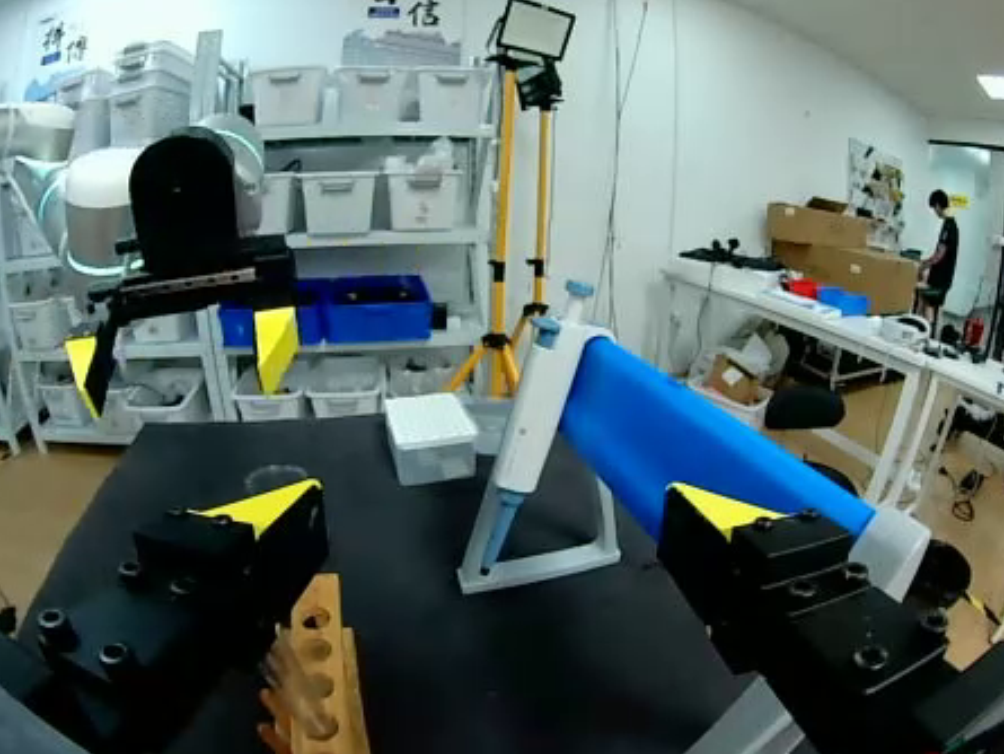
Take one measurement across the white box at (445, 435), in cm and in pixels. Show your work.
True size ≈ 10.6 cm
Edges: (392, 444), (476, 431)
Size in the image = √((476 − 392)² + (444 − 431)²) = 85 px
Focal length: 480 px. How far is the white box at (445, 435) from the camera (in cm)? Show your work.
Distance = focal length × true size ÷ size in the image = 480 × 10.6 ÷ 85 = 59.9 cm
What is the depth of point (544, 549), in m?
0.46
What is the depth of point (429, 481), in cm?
57.9
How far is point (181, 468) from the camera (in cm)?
54.1
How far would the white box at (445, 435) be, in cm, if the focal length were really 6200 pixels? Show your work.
Distance = focal length × true size ÷ size in the image = 6200 × 10.6 ÷ 85 = 773.2 cm
